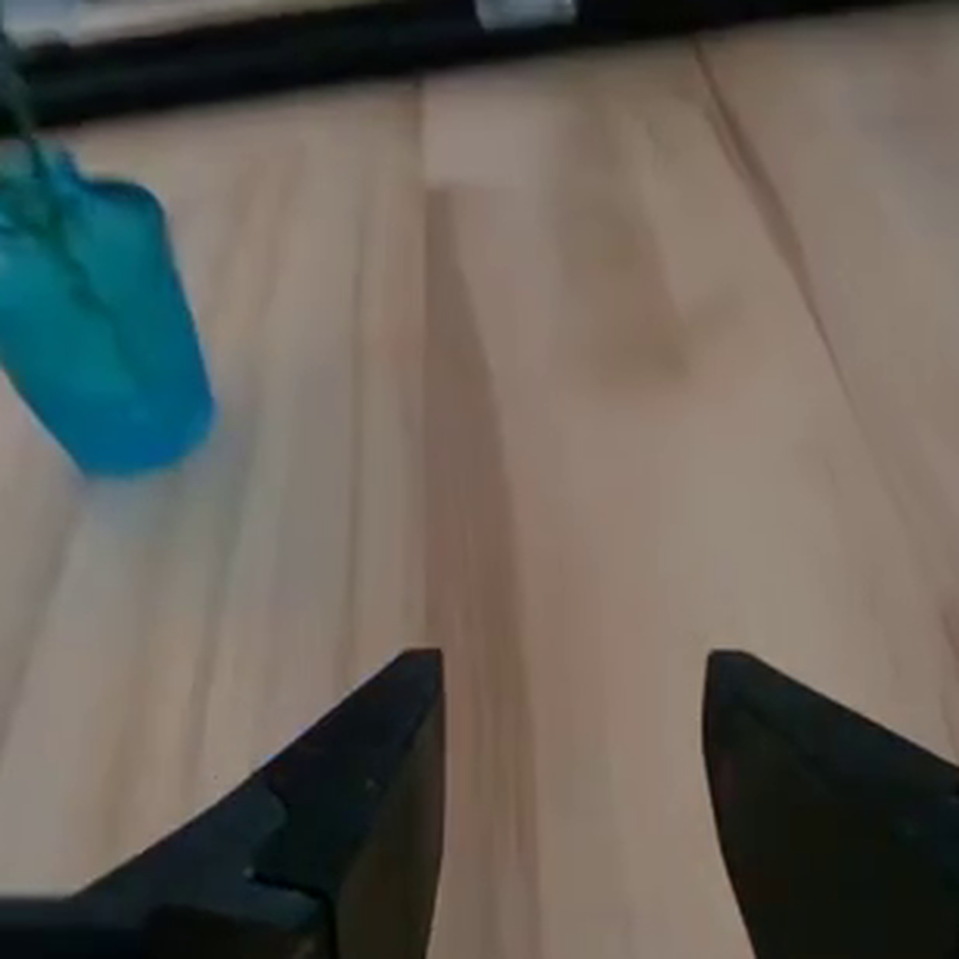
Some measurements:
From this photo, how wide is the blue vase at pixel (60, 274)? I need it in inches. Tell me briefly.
The true width of the blue vase at pixel (60, 274) is 2.5 inches.

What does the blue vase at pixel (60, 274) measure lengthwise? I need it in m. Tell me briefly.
The length of the blue vase at pixel (60, 274) is about 0.097 meters.

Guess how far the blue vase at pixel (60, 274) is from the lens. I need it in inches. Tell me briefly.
Looking through the camera, the blue vase at pixel (60, 274) is about 11.4 inches away.

